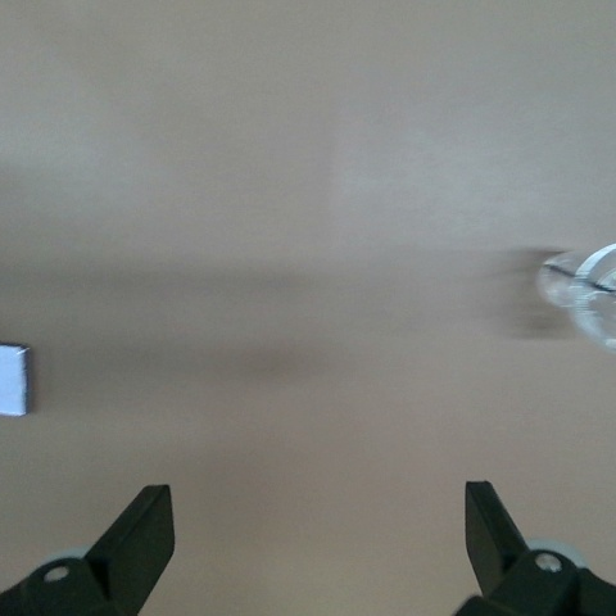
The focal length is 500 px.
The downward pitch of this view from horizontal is 78 deg.
